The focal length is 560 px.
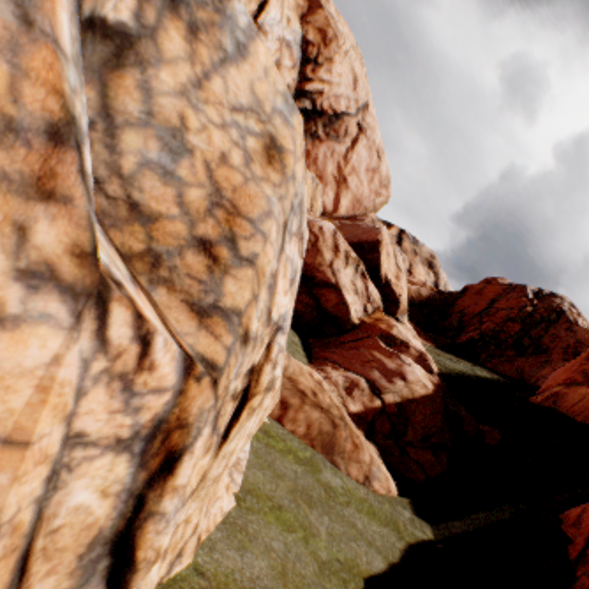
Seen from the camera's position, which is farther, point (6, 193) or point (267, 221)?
point (267, 221)

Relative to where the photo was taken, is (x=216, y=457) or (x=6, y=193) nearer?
(x=6, y=193)

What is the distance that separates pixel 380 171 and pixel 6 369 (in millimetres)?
79856

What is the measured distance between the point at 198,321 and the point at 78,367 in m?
1.58

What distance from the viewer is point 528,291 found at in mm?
50680

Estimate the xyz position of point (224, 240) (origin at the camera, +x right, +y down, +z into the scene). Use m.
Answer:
(-0.69, -0.53, 6.29)

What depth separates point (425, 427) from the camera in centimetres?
2150

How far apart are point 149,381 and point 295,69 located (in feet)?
216

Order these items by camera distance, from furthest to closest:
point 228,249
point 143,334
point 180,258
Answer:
point 228,249, point 180,258, point 143,334

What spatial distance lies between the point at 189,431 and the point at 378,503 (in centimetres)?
1180

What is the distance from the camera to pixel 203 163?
6.29 m

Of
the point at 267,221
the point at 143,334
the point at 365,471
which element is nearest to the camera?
the point at 143,334

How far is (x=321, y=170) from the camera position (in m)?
75.1

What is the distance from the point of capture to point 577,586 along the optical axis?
12601mm

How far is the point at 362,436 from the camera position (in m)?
17.7

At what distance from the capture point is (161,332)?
4979 mm

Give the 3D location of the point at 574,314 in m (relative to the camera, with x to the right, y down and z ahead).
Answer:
(25.39, 1.81, 48.07)

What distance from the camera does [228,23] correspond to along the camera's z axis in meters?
6.87

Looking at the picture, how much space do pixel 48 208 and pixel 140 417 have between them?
1932 mm

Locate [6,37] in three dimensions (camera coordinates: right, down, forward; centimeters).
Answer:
(-157, -141, 370)

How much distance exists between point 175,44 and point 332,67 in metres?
65.6

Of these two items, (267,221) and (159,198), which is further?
(267,221)

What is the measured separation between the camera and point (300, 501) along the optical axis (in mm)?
13197
